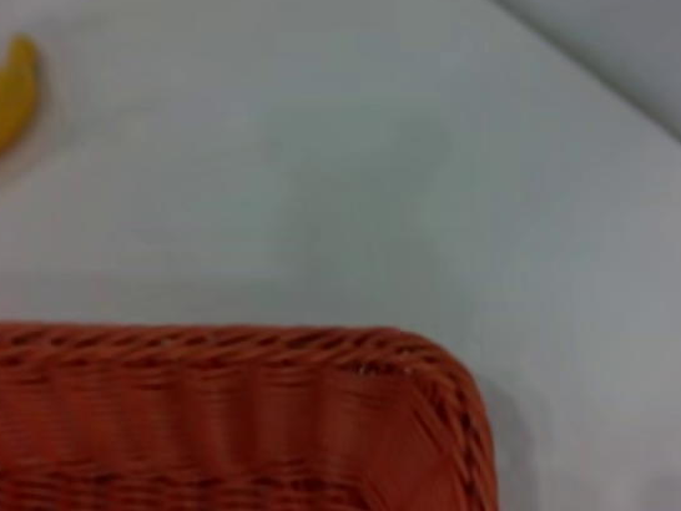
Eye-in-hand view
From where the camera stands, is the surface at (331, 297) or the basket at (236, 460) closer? the basket at (236, 460)
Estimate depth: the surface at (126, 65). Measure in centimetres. approx. 47.1 centimetres
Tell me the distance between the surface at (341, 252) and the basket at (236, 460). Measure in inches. approx. 4.9 inches
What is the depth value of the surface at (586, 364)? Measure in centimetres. approx. 37.6 centimetres
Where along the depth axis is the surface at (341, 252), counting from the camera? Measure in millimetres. approx. 402 millimetres
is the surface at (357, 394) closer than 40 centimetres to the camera yes
